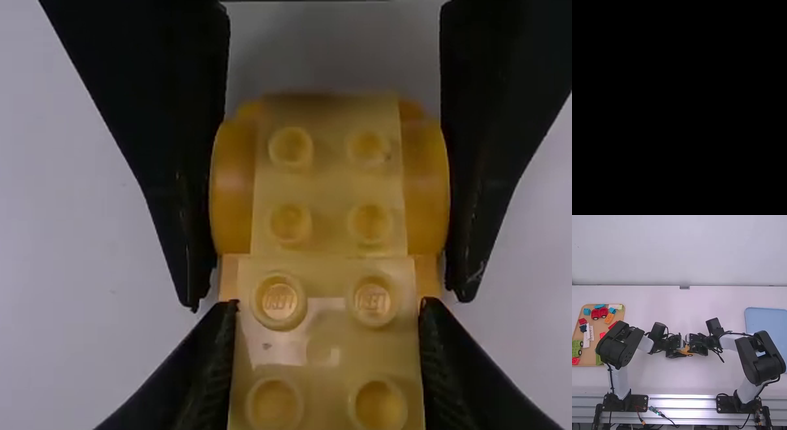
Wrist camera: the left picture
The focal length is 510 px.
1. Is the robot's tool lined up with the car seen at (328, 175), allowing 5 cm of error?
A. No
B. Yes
B
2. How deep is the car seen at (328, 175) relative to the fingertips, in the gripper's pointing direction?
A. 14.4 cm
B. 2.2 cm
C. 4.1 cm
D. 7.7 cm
B
